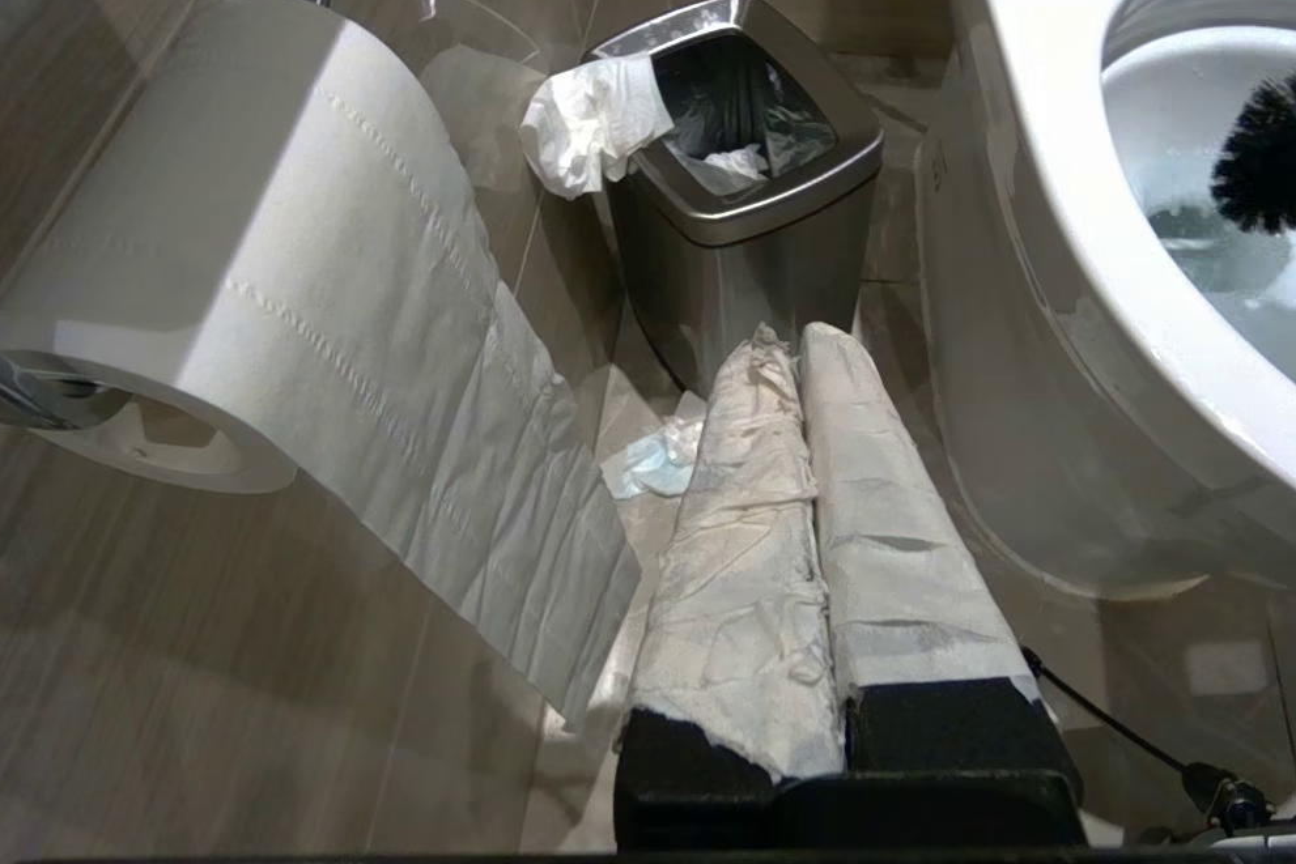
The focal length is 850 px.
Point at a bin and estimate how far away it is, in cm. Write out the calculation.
Location: (743, 245)
Endpoints: (614, 227), (882, 138)
Size in the image = √((882 - 614)² + (227 - 138)²) = 282 px
Actual size ≈ 23.1 cm
Depth = focal length × actual size / size in the image = 850 × 23.1 / 282 = 69.6 cm
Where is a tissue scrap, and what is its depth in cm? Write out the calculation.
Location: (598, 116)
Endpoints: (525, 151), (663, 102)
Size in the image = √((663 - 525)² + (151 - 102)²) = 146 px
Actual size ≈ 10.8 cm
Depth = focal length × actual size / size in the image = 850 × 10.8 / 146 = 62.9 cm
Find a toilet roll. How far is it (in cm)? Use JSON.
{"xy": [255, 280], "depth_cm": 17.6}
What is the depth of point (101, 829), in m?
0.275
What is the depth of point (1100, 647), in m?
0.725
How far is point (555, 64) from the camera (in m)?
0.655
